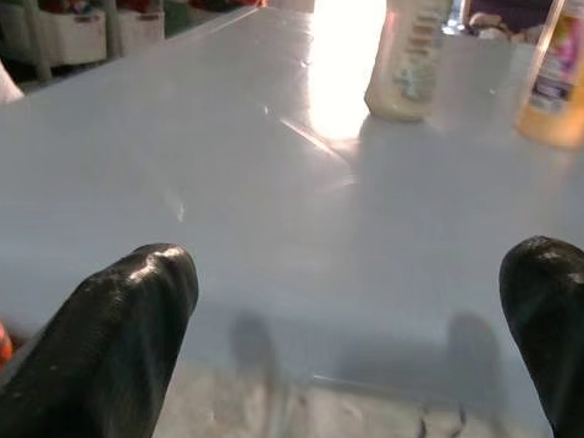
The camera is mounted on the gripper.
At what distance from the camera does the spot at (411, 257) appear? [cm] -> Maybe 21.2cm.
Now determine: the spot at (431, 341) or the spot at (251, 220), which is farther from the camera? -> Probably the spot at (251, 220).
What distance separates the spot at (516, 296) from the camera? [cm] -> It's roughly 9.0cm from the lens.
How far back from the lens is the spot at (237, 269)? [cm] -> I'd say 19.5cm.
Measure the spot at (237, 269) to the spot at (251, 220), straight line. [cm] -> Looks like 3.7cm.
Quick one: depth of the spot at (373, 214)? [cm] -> I'd say 24.3cm.
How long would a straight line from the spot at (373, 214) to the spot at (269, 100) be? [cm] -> ~18.7cm
